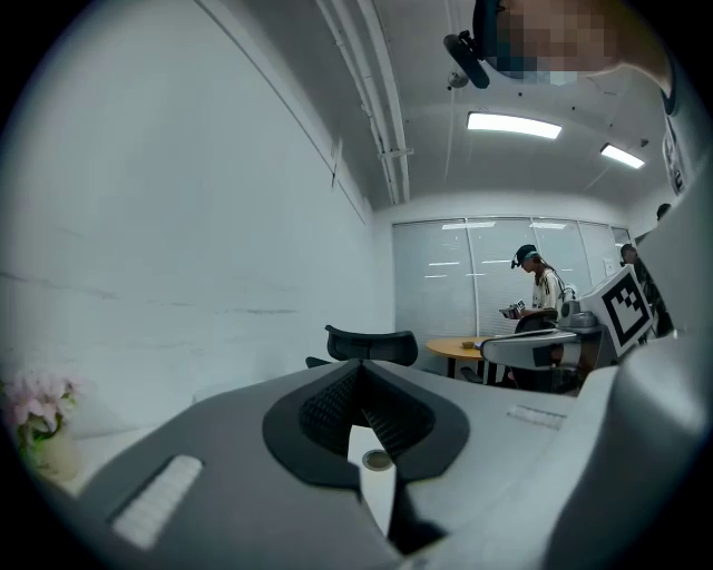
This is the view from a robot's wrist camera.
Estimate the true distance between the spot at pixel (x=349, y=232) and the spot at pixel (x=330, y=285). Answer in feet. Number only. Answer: 2
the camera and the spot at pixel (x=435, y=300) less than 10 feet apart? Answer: Yes
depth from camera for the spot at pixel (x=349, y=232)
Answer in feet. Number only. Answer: 5
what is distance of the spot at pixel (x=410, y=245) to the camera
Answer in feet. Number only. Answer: 7
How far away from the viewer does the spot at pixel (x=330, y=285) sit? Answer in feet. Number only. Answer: 4
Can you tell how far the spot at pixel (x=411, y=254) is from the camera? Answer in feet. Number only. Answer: 7
